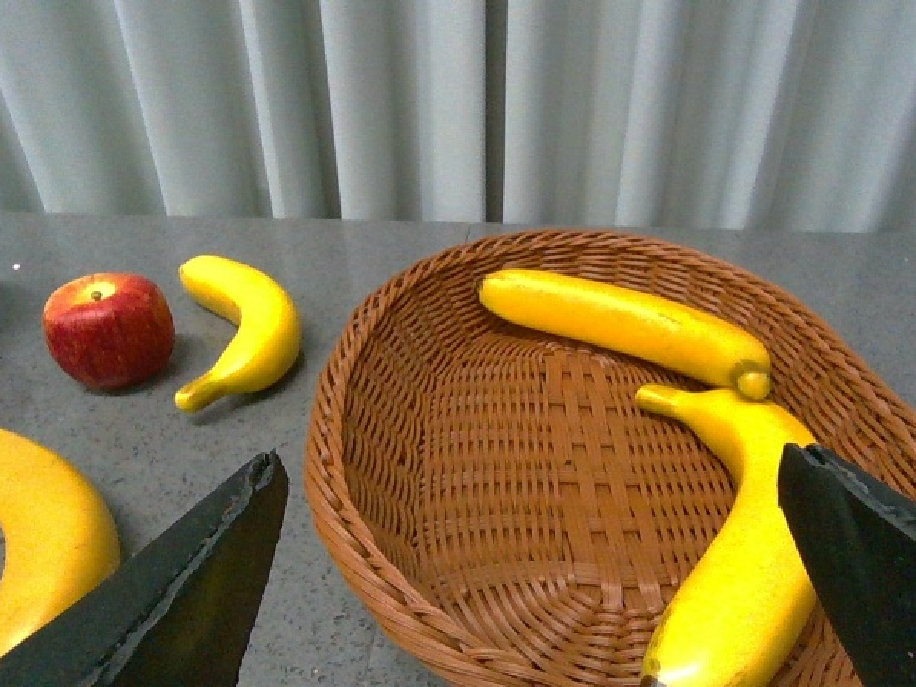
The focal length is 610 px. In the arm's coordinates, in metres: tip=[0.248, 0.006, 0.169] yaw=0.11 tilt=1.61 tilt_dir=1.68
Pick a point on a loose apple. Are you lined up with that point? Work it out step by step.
Loose apple: at (108, 330)
Where the gripper would land if it went straight down: below the picture
Error right in the picture ~ -0.220 m
Error up in the picture ~ 0.237 m
Picture right, in the arm's axes = (cos(yaw), sin(yaw)) = (cos(0.11), sin(0.11)) = (0.994, 0.110)
Picture up, in the arm's axes = (-sin(yaw), cos(yaw)) = (-0.110, 0.994)
Move = error right * picture right + error up * picture up = -0.220 * (0.994, 0.110) + 0.237 * (-0.110, 0.994) = (-0.245, 0.211) m
Goal = tip + move = (0.248, 0.006) + (-0.245, 0.211) = (0.003, 0.217) m
Length of the move = sqrt((-0.245)**2 + 0.211**2) = 0.323 m
Lined up (within 0.02 m)? 0.323 >= 0.02, so no
